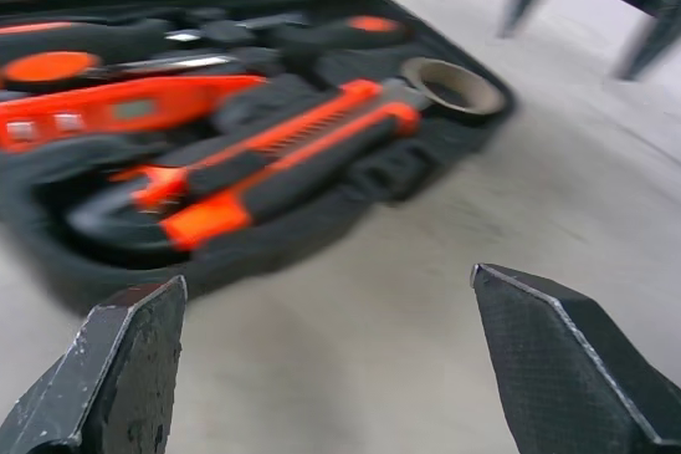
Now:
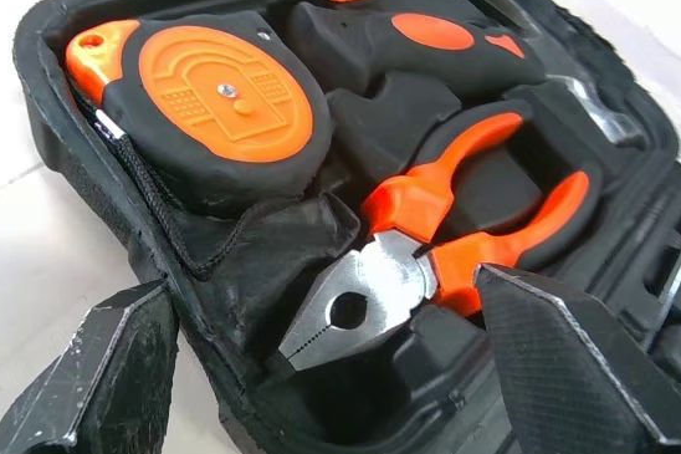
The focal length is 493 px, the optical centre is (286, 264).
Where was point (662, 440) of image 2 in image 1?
on the gripper
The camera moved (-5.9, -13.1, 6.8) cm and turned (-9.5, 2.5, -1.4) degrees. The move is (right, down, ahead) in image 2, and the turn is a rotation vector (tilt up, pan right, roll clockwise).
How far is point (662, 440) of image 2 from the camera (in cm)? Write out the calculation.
Match in image 1: it moves with the camera, so can't triangulate
Estimated depth ≈ 5.1 cm
